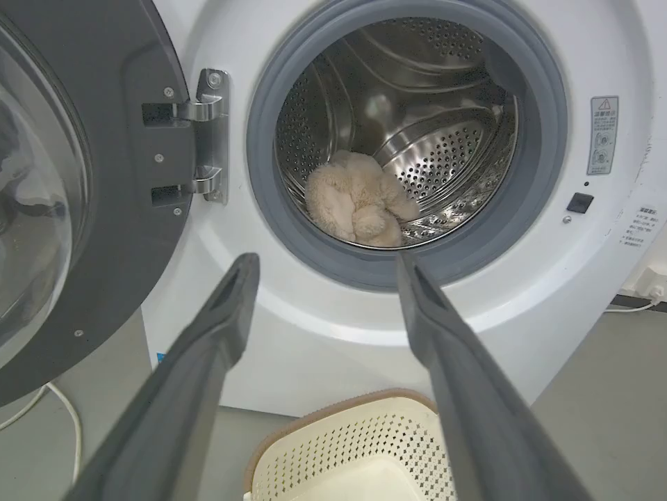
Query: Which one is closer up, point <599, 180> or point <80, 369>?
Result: point <599, 180>
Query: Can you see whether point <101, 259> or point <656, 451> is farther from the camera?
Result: point <656, 451>
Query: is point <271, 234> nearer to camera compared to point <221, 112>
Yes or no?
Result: no
